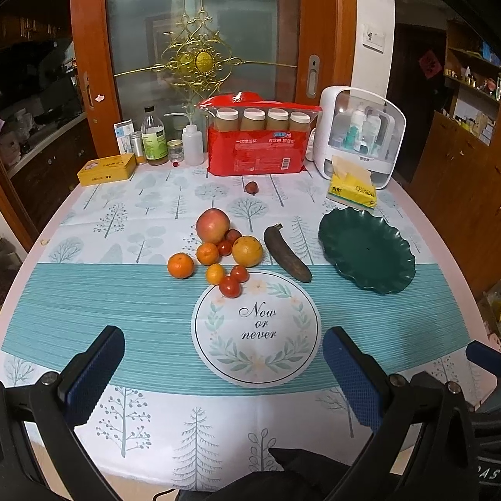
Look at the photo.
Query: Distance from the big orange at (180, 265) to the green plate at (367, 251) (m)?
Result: About 0.385 m, straight-line.
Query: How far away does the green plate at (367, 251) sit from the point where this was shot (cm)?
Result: Close to 44.0 cm.
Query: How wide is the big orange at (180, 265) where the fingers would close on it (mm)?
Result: Best guess: 45 mm.
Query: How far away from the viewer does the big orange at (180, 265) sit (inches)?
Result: I'd estimate 15.5 in.
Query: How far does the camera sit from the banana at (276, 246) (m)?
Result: It's about 0.425 m away.
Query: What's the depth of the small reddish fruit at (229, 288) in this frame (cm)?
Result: Roughly 37.3 cm from the viewpoint.
